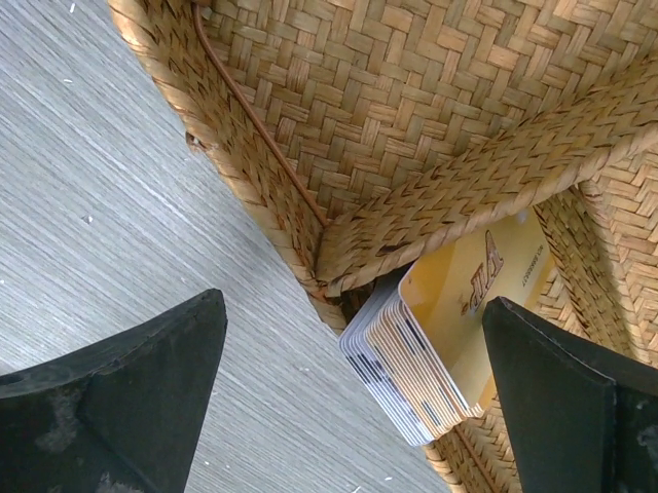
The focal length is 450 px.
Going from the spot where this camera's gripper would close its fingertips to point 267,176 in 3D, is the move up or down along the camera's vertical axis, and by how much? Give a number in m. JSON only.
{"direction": "up", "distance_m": 0.040}

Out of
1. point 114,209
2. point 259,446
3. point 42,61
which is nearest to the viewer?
point 42,61

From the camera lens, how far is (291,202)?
0.518 feet

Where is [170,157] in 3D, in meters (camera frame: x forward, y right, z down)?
(0.181, -0.062, -0.035)

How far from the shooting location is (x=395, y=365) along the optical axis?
5.42 inches

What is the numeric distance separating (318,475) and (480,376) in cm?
15.2

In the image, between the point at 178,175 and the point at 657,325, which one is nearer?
the point at 178,175

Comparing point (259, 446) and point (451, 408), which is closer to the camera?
point (451, 408)

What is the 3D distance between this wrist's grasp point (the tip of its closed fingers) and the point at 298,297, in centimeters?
6.2

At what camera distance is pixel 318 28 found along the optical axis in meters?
0.159

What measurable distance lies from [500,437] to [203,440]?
16.4cm

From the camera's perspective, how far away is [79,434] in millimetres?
74

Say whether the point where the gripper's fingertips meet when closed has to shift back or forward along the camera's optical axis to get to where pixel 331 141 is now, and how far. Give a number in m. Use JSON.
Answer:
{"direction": "forward", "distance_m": 0.027}

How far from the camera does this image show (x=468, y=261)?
0.482 feet

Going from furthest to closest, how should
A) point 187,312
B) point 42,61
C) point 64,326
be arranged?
point 64,326 → point 42,61 → point 187,312

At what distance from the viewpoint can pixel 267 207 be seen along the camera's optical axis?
0.126 metres

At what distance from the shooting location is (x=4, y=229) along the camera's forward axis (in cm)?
19.4

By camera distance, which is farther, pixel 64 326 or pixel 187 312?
pixel 64 326

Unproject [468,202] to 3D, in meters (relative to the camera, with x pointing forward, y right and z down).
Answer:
(0.135, 0.043, -0.014)

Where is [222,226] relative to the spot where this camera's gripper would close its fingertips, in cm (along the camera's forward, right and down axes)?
(4.3, -5.3, -2.6)

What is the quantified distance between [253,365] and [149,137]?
0.116m

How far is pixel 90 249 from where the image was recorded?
0.198m

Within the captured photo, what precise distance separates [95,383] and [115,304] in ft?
0.468

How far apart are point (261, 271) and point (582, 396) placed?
146 millimetres

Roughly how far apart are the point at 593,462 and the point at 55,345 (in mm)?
229

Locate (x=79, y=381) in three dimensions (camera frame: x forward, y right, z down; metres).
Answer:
(0.075, -0.040, 0.022)

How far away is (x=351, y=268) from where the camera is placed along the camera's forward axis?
138 millimetres
